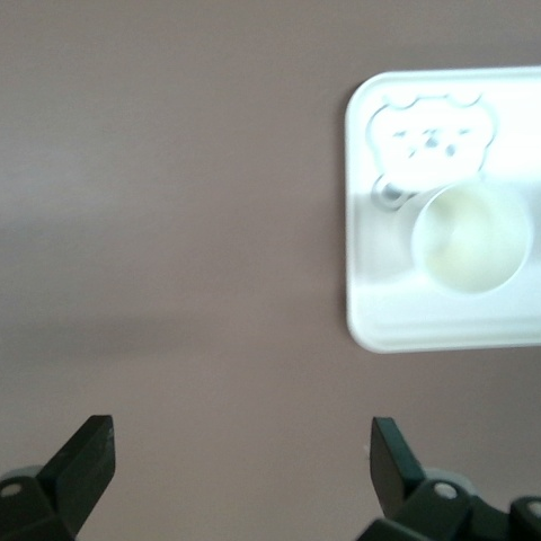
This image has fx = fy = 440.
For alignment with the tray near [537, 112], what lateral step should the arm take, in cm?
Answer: About 22.2 cm to the right.
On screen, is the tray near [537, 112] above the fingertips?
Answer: Yes.
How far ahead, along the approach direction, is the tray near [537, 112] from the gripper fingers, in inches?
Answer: 7.7 in in the pointing direction.
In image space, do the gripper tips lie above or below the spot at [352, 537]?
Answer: In the frame, the gripper tips are above the spot at [352, 537].
